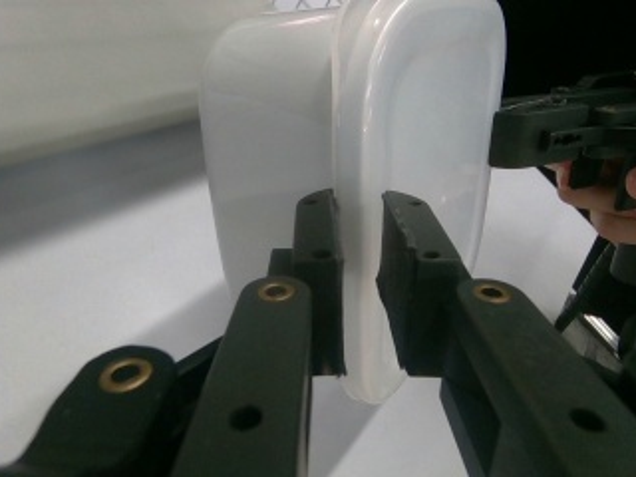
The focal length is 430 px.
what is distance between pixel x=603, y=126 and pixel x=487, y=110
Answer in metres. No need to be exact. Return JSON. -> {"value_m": 0.05}
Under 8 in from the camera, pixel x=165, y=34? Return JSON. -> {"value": false}
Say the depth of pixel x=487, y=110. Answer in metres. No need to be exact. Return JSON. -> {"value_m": 0.18}
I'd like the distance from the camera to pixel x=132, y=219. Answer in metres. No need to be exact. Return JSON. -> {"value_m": 0.23}
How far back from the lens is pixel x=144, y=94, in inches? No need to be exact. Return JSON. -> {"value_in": 10}
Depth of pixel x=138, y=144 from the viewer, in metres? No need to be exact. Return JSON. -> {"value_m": 0.26}
